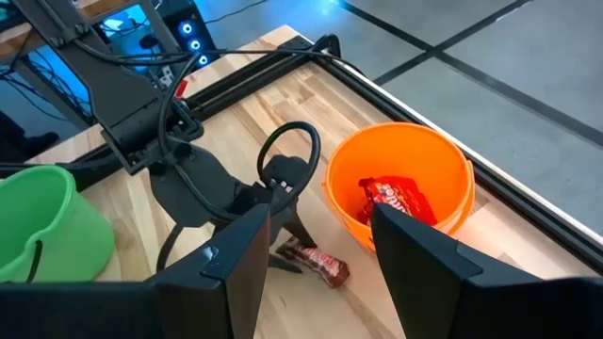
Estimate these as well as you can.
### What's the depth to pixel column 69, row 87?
148.8 centimeters

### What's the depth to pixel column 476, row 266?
6.5 centimeters

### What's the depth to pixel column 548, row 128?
142.7 centimeters

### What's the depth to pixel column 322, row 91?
60.4 centimeters

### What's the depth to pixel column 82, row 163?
58.6 centimeters

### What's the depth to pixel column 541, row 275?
34.0 centimeters

